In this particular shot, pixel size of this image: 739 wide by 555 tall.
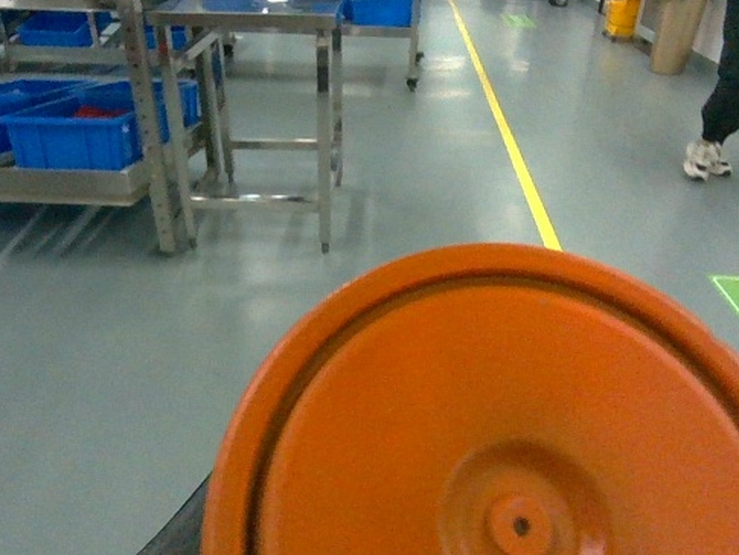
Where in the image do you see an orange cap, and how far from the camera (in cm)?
[518, 462], 8.2 cm

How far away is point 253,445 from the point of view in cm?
8.0

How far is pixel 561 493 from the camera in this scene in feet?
0.264

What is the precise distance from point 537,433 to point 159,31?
6.244ft

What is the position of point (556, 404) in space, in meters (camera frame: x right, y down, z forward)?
(0.025, 0.017, 0.082)

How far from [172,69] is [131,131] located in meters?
0.229

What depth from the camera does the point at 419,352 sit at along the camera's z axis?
0.274 feet

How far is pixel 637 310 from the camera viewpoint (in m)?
0.079

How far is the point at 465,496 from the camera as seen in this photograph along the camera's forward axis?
0.081 metres

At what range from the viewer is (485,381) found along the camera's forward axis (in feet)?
0.273

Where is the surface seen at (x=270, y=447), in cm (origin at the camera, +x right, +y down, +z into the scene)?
(-1.3, 2.2, 8.1)

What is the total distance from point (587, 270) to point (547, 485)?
29 millimetres

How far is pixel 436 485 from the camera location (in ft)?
0.267

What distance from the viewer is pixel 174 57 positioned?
180.6 cm
